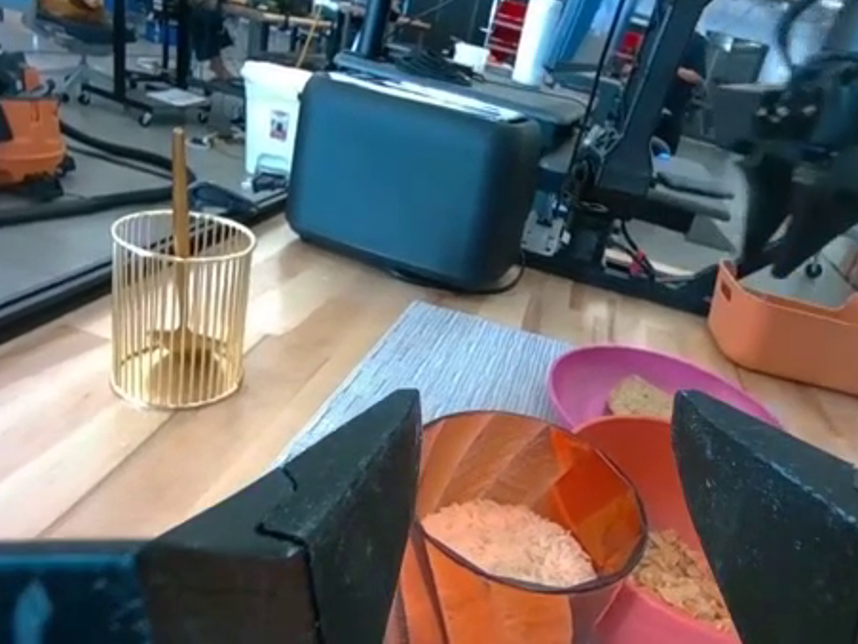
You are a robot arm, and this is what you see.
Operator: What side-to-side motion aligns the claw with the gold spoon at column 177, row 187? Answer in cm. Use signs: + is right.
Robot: -16.7
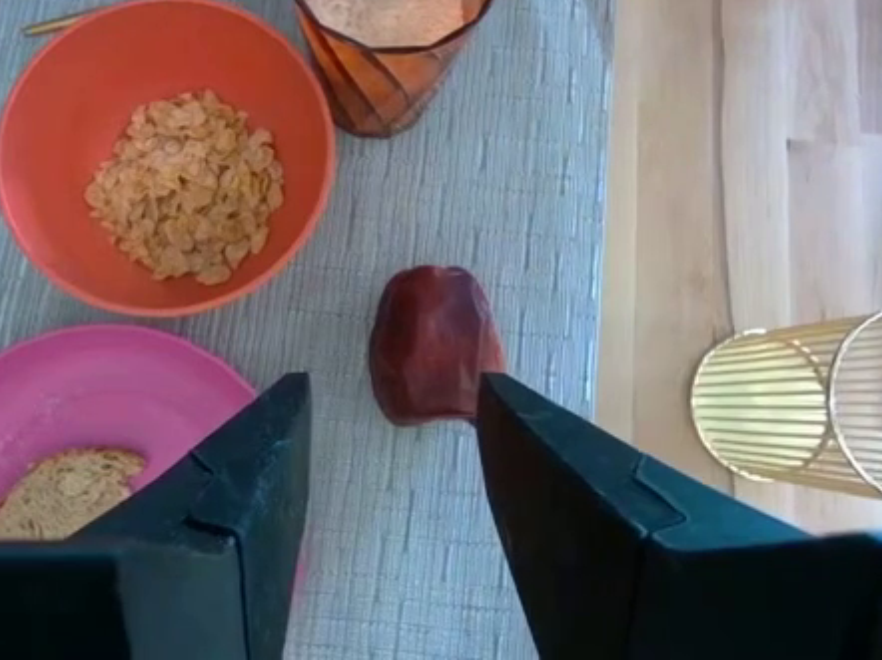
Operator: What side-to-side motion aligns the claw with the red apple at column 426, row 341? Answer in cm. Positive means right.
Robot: 2.4
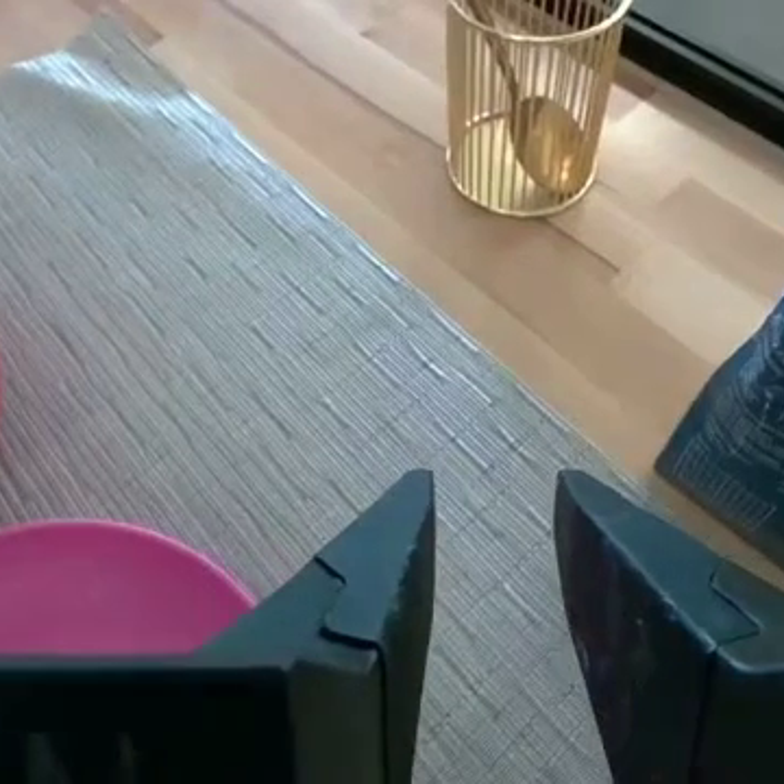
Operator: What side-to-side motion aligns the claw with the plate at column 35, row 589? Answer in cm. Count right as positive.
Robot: -16.1
